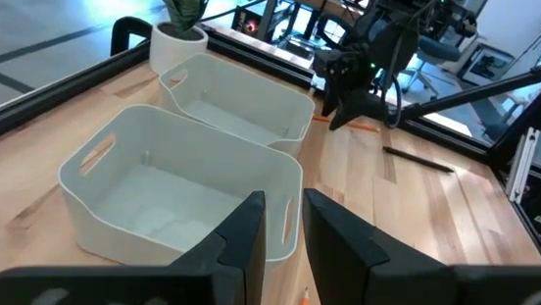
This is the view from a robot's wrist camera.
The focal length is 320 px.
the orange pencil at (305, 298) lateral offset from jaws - right 4.0 cm
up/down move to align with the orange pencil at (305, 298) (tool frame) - down 18.6 cm
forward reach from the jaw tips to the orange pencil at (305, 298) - 14.3 cm
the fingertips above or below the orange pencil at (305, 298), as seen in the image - above
